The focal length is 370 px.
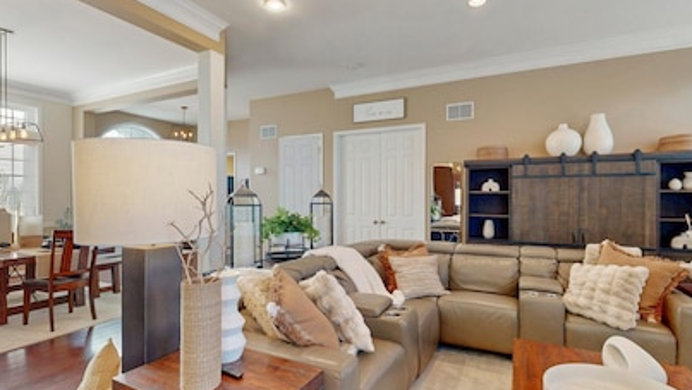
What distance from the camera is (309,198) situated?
5.98m

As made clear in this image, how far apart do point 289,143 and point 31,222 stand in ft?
11.5

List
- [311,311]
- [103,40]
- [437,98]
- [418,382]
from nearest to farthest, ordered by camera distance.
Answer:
[311,311], [418,382], [103,40], [437,98]

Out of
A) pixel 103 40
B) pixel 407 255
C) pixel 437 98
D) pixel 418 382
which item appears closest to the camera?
pixel 418 382

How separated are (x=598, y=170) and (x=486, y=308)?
219cm

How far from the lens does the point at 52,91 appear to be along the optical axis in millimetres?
6055

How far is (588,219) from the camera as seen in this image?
3886mm

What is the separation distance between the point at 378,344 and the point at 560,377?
93 cm

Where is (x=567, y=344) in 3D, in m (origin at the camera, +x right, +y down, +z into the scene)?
(1.56, 1.05, 2.56)

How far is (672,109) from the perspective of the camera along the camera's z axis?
3833mm

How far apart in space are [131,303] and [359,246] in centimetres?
221

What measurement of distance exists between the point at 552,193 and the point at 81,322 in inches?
202

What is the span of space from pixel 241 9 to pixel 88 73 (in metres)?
3.24

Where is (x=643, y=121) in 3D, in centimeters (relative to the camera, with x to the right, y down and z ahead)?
(325, -80, 396)

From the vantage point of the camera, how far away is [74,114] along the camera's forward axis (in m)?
6.45

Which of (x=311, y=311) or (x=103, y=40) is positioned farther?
(x=103, y=40)

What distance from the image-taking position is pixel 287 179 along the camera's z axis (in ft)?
20.3

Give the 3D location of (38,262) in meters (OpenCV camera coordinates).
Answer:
(-3.13, 0.69, 3.84)

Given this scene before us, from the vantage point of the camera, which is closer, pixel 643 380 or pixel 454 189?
pixel 643 380

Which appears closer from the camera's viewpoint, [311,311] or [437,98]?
[311,311]

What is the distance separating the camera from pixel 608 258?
281 centimetres

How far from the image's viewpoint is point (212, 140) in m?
3.46

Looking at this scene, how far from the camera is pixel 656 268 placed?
2530mm
